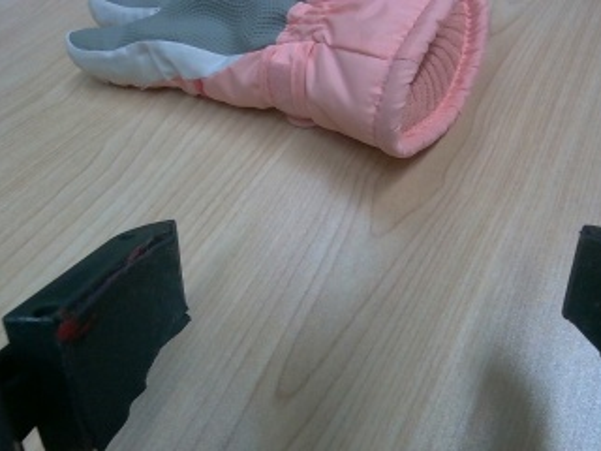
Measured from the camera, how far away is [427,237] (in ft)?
0.441

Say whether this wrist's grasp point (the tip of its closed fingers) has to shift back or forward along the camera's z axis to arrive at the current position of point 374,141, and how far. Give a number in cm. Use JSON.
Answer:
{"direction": "forward", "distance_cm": 2.8}

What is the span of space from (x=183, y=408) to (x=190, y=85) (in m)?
0.137

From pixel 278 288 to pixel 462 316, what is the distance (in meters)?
0.058

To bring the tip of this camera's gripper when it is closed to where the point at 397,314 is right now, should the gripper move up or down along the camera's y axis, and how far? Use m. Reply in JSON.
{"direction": "down", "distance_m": 0.019}

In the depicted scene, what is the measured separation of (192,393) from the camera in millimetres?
120

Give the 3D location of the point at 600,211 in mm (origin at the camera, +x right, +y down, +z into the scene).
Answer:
(101, -5, 128)

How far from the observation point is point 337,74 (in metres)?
0.138

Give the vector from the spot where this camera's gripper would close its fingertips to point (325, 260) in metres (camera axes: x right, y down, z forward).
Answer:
(-0.011, 0.004, 0.025)

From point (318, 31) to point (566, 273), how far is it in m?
0.116

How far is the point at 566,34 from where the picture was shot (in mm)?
182

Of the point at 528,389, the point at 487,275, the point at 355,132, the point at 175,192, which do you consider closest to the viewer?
the point at 528,389

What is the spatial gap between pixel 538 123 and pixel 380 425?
0.423 ft

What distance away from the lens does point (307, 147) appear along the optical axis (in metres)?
0.168

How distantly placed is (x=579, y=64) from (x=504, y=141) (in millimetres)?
61

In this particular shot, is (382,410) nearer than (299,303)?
Yes

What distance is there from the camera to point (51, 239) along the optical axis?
0.164m

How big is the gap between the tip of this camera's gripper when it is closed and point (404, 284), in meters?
0.022

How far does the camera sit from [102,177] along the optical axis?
179mm

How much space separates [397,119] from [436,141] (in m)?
0.037

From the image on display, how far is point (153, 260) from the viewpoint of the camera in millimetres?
81

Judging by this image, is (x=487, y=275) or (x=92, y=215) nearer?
(x=487, y=275)

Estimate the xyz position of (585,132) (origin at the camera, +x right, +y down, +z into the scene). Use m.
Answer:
(0.110, -0.036, 0.147)

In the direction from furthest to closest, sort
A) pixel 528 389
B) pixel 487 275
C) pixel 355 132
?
pixel 355 132
pixel 487 275
pixel 528 389

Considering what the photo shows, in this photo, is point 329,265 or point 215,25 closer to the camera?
point 329,265

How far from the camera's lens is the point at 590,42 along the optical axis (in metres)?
0.176

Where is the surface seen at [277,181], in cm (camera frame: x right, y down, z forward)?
(-0.9, -1.7, 16.1)
